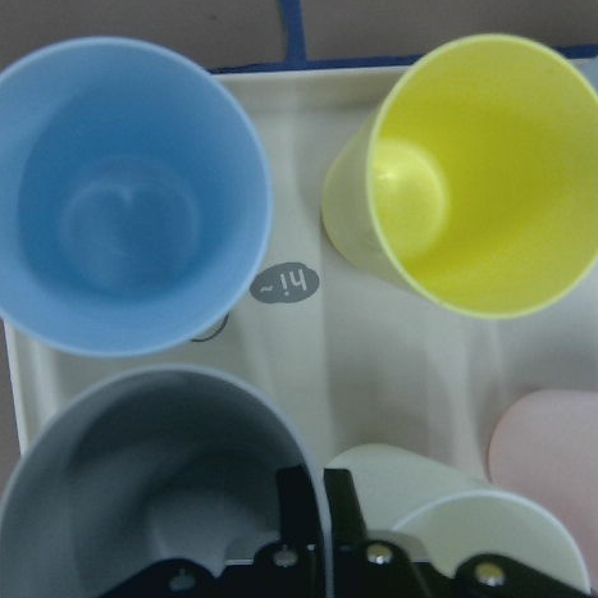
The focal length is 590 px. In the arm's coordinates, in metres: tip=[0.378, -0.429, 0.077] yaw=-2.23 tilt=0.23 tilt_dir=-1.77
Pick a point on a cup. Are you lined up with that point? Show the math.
Cup: at (106, 178)
Where the gripper would land: (280, 459)
Gap right in the image ~ -0.057 m
Gap up in the image ~ 0.100 m
Image right, in the arm's axes = (cos(yaw), sin(yaw)) = (cos(-2.23), sin(-2.23)) = (-0.612, -0.790)
Image up, in the arm's axes = (-sin(yaw), cos(yaw)) = (0.790, -0.612)
Move = gap right * image right + gap up * image up = -0.057 * (-0.612, -0.790) + 0.100 * (0.790, -0.612) = (0.114, -0.016) m
New position = tip + move = (0.378, -0.429) + (0.114, -0.016) = (0.492, -0.445) m
Distance to move = sqrt(0.114**2 + (-0.016)**2) = 0.115 m
Lined up (within 0.02 m)? 0.115 >= 0.02, so no
